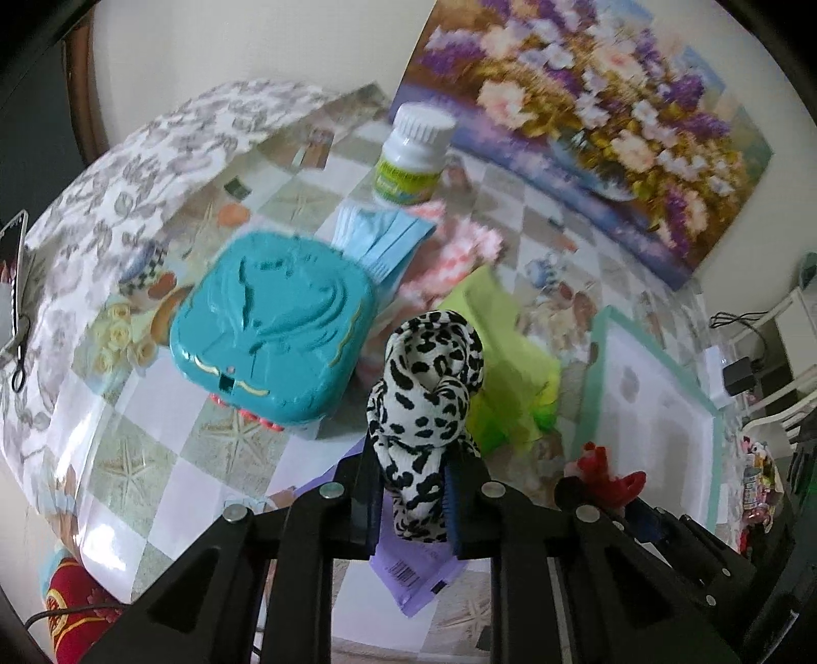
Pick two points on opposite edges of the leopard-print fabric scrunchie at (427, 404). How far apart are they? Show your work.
Actual span ≈ 3.2 cm
Edges: (367, 422), (466, 428)
Span in pixels = √((466 − 367)² + (428 − 422)²) = 99 px
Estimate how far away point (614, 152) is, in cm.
31.8
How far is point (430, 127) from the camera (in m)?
0.200
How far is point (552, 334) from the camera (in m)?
0.273
